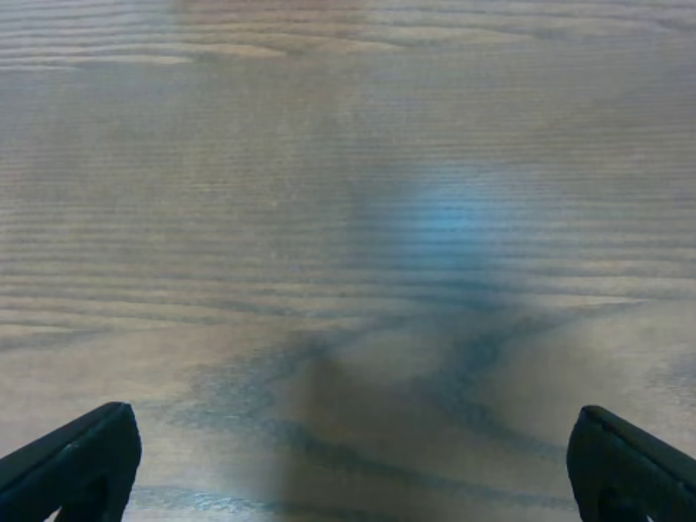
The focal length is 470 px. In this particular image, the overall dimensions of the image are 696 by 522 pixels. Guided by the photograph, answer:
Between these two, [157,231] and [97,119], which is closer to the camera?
[157,231]

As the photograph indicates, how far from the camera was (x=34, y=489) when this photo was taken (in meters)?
0.066

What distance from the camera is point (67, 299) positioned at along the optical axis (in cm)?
23.5

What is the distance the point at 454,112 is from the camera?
0.275 m

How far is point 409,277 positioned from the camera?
230mm

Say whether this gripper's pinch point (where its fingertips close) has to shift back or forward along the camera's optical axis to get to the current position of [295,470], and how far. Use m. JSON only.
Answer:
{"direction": "forward", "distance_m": 0.100}

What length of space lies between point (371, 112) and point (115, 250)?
6.39 inches

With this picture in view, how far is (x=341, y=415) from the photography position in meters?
0.203

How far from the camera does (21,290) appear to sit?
0.782ft

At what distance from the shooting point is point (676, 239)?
0.759 feet

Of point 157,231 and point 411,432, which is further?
point 157,231

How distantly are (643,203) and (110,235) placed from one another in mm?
279

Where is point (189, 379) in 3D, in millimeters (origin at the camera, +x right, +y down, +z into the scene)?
(-72, 54, 214)

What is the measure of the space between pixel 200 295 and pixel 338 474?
4.19 inches

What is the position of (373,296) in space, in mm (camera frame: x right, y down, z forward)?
(12, 17, 227)

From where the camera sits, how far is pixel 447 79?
28.8 cm

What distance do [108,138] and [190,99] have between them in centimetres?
5.4

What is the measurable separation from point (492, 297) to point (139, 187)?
19.8 cm

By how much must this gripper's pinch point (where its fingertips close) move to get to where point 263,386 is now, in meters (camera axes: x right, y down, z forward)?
(-0.037, 0.022, 0.116)

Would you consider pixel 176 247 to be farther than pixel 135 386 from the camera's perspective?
Yes

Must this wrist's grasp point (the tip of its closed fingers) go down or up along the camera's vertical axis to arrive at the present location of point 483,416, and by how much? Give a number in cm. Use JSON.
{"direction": "down", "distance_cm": 3.3}

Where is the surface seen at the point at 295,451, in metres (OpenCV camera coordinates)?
(-0.022, 0.080, 0.198)

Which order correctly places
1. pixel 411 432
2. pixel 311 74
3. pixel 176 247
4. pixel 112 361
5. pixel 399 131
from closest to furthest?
pixel 411 432 < pixel 112 361 < pixel 176 247 < pixel 399 131 < pixel 311 74

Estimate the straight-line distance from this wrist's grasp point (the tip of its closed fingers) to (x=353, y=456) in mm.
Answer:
112

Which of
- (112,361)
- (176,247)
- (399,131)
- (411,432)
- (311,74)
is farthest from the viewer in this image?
(311,74)

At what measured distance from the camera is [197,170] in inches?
10.48

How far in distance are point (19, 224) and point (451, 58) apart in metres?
0.270
